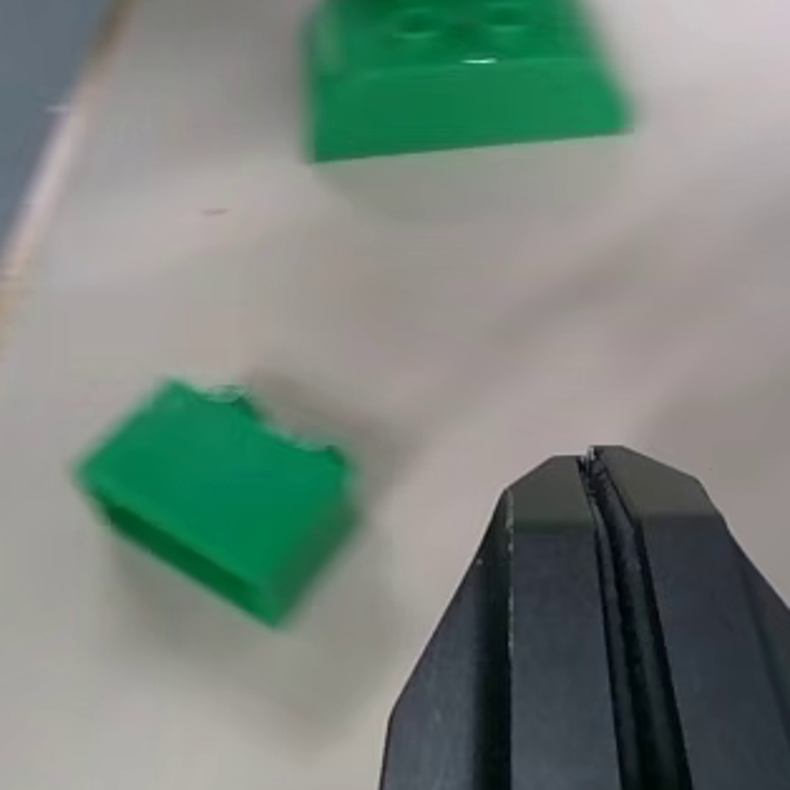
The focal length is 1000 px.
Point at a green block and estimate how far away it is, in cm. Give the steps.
Pixel: (484, 54)
Edge pixels: (305, 67), (598, 40)
Apparent span = √((598 - 305)² + (67 - 40)²) = 294 px
Physical span ≈ 5.7 cm
Distance = focal length · physical span / apparent span = 1000 · 5.7 / 294 = 19.4 cm
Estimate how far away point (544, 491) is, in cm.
8.5
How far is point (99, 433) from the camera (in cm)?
15.9
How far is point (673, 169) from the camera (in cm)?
19.9
